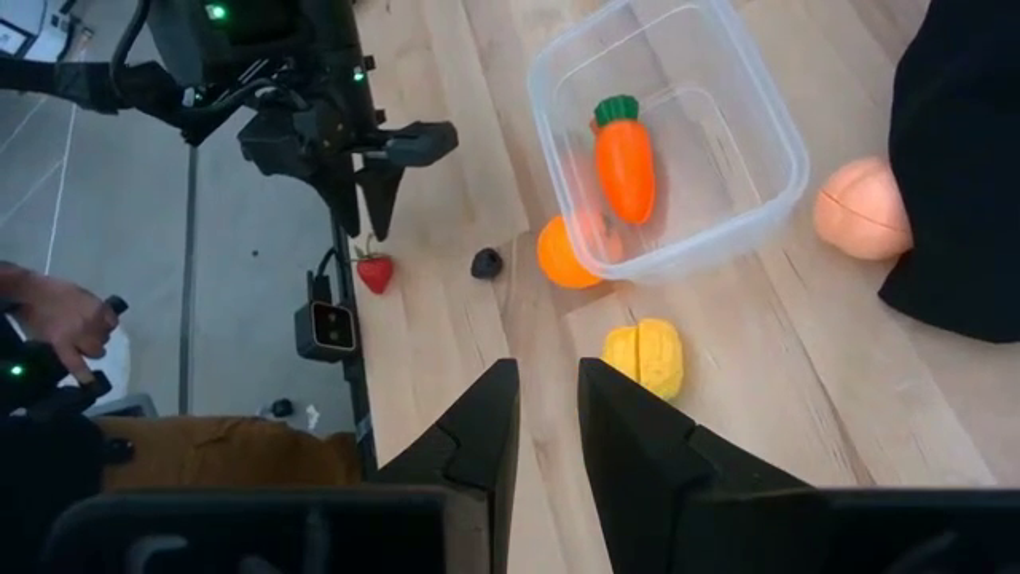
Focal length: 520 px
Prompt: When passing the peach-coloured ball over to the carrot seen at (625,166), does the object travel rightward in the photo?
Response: no

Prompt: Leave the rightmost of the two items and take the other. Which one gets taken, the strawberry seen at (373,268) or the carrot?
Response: the strawberry

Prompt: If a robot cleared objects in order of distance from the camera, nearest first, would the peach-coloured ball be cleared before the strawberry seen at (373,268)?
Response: yes

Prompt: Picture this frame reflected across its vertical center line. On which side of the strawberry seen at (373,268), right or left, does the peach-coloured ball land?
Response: left

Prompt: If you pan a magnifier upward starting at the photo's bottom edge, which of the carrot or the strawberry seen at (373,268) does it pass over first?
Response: the strawberry

